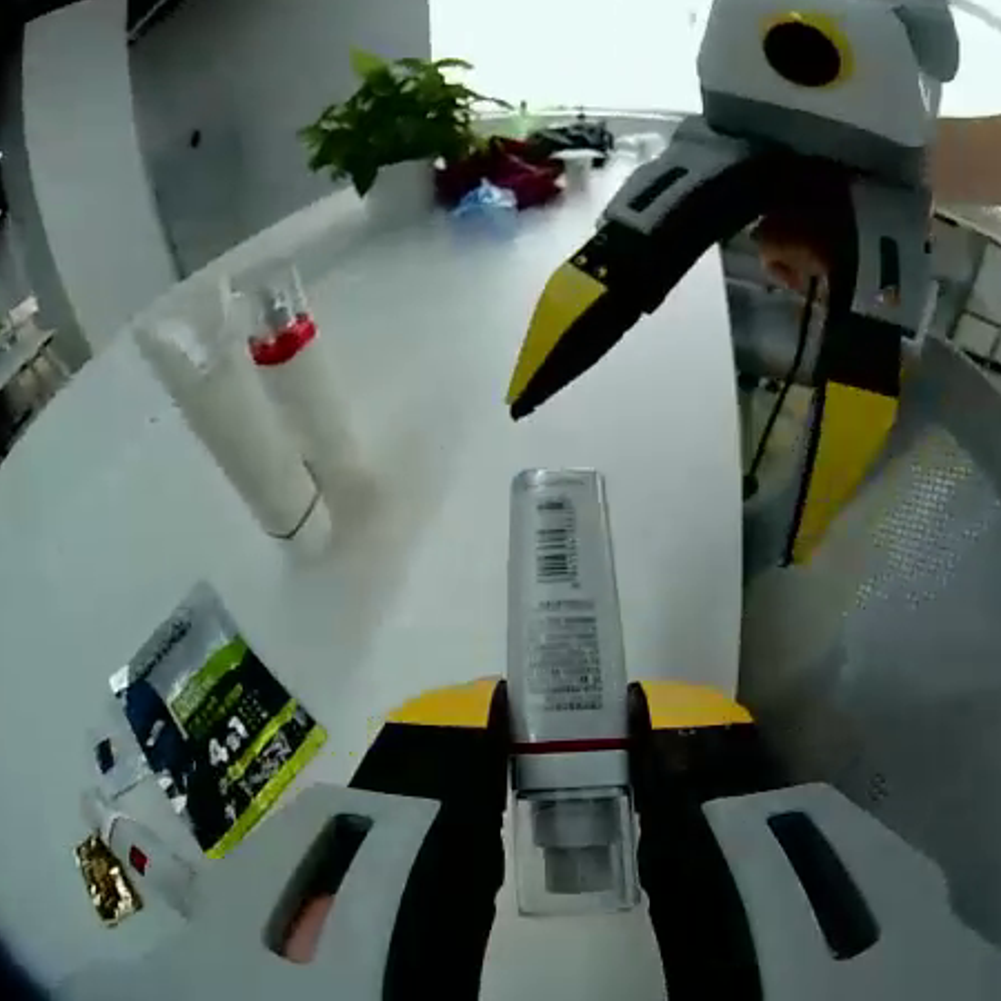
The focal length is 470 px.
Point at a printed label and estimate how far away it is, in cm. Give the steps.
Pixel: (566, 610)
Endpoints: (532, 656), (599, 656)
Size in the image = 599 − 532 = 67 px
Physical size ≈ 1.5 cm
Distance from the camera = focal length × physical size / size in the image = 470 × 1.5 / 67 = 10.5 cm
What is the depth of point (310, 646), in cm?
23.4
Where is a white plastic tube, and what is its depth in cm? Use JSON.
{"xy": [232, 428], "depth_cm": 18.9}
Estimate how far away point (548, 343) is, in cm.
13.3
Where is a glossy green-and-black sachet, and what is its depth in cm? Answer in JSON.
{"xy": [214, 719], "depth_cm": 19.2}
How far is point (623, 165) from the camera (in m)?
1.120
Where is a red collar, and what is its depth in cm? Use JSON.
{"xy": [283, 341], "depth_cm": 21.7}
